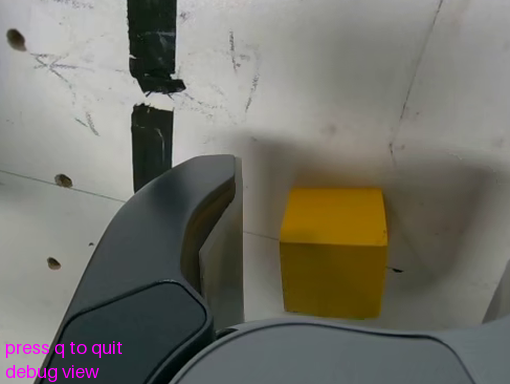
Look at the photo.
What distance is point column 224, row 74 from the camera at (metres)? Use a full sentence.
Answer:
Point column 224, row 74 is at a depth of 0.167 m.
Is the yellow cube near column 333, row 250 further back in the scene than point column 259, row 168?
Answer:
no
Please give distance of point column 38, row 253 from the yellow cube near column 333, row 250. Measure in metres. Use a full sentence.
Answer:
The distance separating point column 38, row 253 and the yellow cube near column 333, row 250 is roughly 0.192 m.
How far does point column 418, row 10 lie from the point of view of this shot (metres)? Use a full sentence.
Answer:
The photo places point column 418, row 10 at a depth of 0.143 m.
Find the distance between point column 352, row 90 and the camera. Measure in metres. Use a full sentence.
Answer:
In camera coordinates, point column 352, row 90 has a depth of 0.161 m.
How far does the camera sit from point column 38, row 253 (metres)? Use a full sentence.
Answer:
Point column 38, row 253 sits 0.247 m from the camera.
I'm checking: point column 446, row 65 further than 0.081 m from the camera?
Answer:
yes
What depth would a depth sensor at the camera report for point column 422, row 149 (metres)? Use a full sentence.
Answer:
Along the camera's viewing axis, point column 422, row 149 is 0.169 m out.
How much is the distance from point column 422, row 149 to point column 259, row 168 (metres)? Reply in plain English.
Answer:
Straight-line distance, point column 422, row 149 to point column 259, row 168: 0.068 m.
